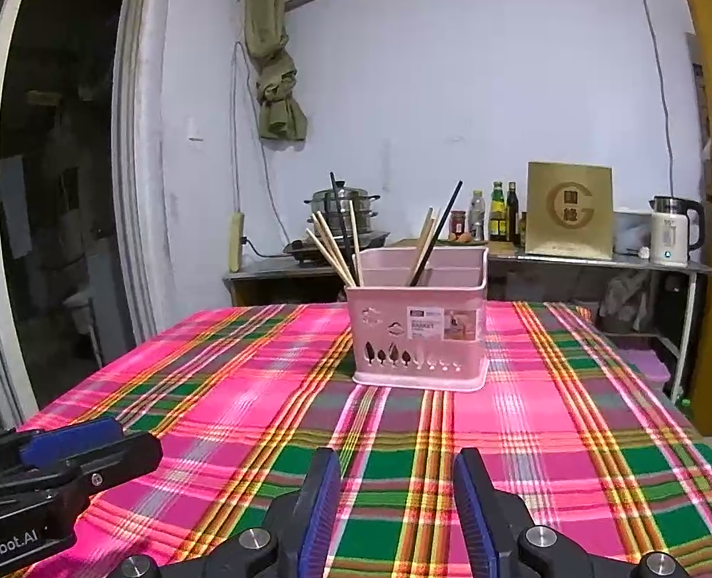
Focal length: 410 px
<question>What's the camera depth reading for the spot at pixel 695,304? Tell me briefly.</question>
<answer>Somewhere near 1.102 m.</answer>
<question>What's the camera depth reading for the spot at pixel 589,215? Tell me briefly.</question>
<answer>Somewhere near 1.140 m.</answer>
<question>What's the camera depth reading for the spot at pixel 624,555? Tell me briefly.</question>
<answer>Somewhere near 0.160 m.</answer>
